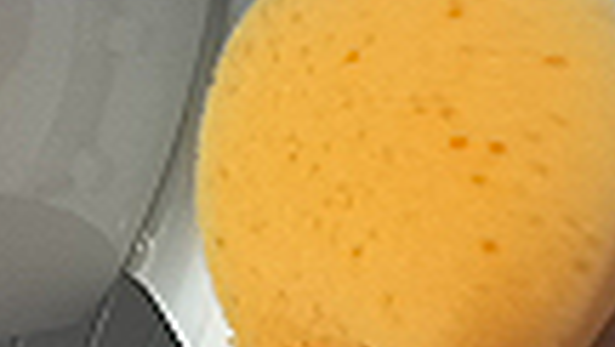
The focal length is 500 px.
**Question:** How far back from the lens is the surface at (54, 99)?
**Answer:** 27.3 cm or so.

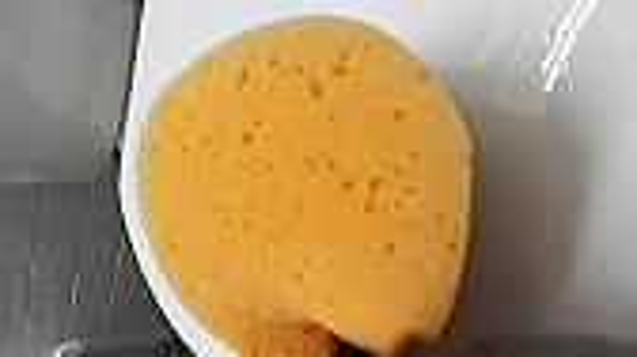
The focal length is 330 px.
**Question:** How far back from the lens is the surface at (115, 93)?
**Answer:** 44.5 cm or so.

